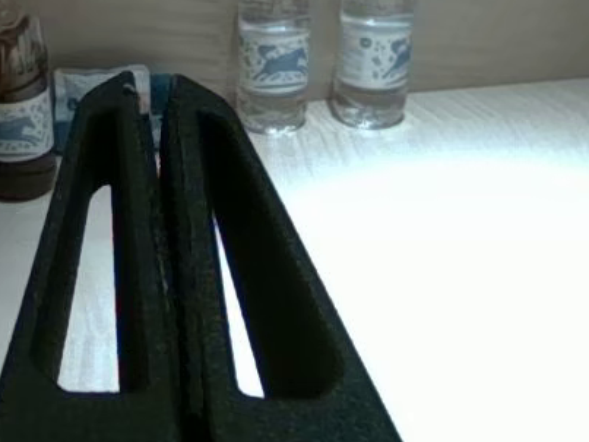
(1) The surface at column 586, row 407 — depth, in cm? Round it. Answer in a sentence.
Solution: The surface at column 586, row 407 has a depth from the camera of 60 cm.
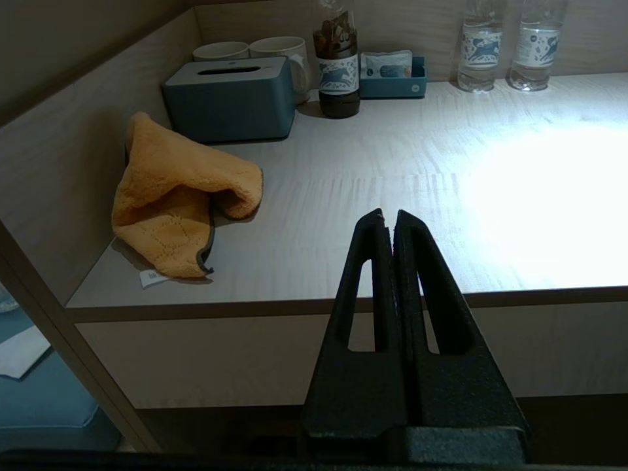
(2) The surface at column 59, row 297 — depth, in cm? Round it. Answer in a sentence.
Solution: The surface at column 59, row 297 has a depth from the camera of 40 cm.
